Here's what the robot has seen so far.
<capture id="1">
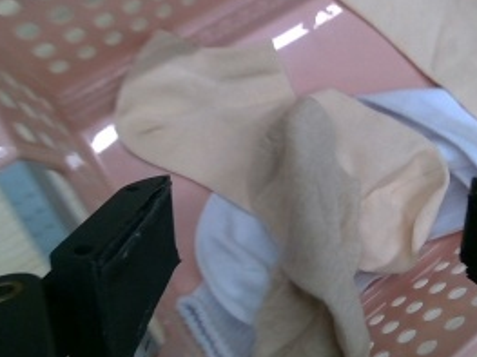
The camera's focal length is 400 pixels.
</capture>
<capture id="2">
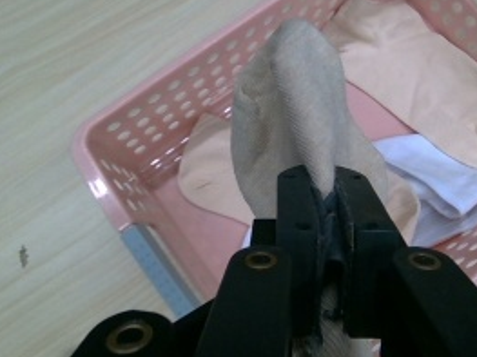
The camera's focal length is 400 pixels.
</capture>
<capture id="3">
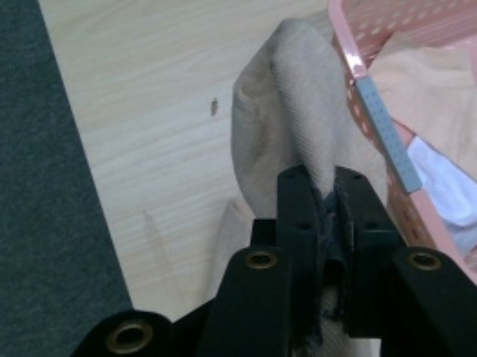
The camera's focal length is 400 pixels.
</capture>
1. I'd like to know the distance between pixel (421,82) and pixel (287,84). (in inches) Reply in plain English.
Somewhere around 10.1 inches.
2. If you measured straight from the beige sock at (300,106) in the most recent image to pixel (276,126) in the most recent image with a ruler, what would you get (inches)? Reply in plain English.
Somewhere around 0.9 inches.
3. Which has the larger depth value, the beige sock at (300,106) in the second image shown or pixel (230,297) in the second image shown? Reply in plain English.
It would be the beige sock at (300,106) in the second image shown.
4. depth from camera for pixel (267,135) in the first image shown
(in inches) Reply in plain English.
Depth: 8.4 inches.
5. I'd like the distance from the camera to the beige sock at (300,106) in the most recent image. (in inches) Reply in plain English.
That's 4.4 inches.
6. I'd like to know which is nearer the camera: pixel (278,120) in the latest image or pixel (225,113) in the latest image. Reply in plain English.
Pixel (278,120) in the latest image, I think.
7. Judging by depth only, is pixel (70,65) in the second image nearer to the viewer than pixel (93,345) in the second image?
no
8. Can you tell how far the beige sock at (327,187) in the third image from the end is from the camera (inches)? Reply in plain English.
Somewhere near 6.6 inches.
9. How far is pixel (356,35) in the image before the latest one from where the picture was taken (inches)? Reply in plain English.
12.3 inches.
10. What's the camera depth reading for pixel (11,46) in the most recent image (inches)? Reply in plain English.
It's about 42.6 inches away.
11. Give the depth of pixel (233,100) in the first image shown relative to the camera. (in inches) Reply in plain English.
Around 8.8 inches.
